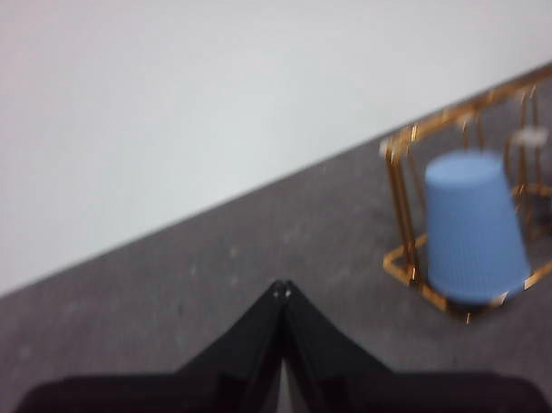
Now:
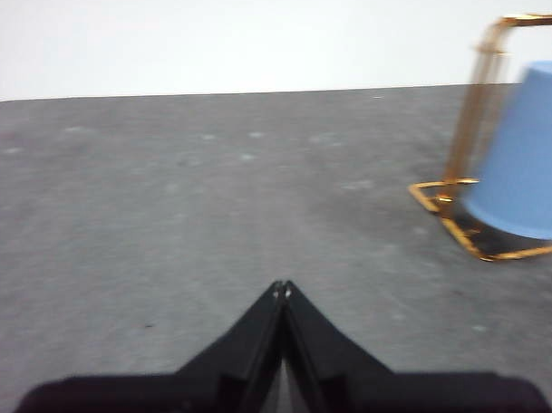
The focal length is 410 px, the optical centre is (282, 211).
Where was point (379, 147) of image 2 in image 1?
[343, 226]
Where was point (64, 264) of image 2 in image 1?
out of view
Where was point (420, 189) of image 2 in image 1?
[390, 263]
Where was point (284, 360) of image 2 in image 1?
on the gripper
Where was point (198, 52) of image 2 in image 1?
[157, 190]
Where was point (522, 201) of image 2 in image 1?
[471, 273]
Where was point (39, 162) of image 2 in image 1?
[55, 357]
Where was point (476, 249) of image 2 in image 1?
[453, 311]
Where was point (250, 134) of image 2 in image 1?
[229, 253]
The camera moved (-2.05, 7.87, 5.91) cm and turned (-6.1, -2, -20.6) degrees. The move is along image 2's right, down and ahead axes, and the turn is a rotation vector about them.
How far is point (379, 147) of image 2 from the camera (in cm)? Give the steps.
Same point in image 1: (343, 226)
Lens distortion: small
With the camera's turn undone = (343, 226) rotated by (6.1, 2, 20.6) degrees = (356, 206)
Parallax in y = 206 - 147 = 59 px
Pixels from centre = 206 - 211 = -5 px
Depth = (focal length * move down - pixels from centre * move ahead) / parallax = (410 * 7.87 - (-5) * 5.91) / 59 = (3226.7 - (-29.55)) / 59 = 3256.25 / 59 = 55.2 cm
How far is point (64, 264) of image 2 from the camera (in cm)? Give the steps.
Same point in image 1: out of view, so can't triangulate
Depth: about 33.6 cm
